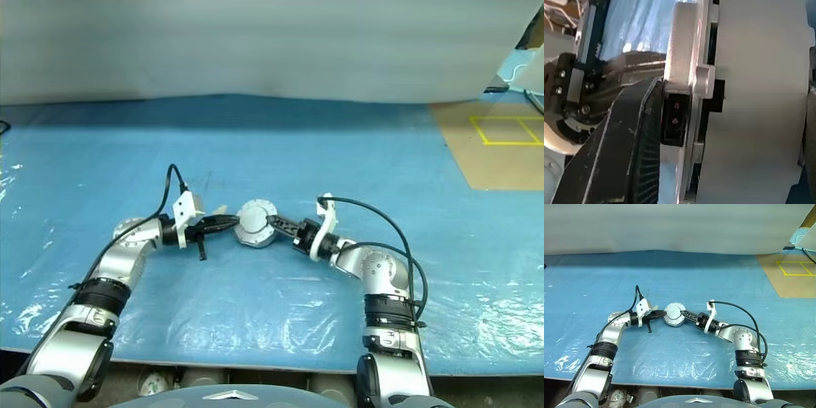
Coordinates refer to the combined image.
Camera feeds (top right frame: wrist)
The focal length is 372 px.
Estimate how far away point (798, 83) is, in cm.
10.1
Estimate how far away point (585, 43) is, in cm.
22.5
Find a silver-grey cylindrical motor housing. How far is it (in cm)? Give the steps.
Pixel: (750, 102)
Edge pixels: (667, 88), (806, 103)
Size in the image = √((806 - 667)² + (103 - 88)²) = 140 px
Real size ≈ 3.8 cm
Distance = focal length · real size / size in the image = 372 · 3.8 / 140 = 10.1 cm
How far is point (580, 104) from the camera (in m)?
0.212
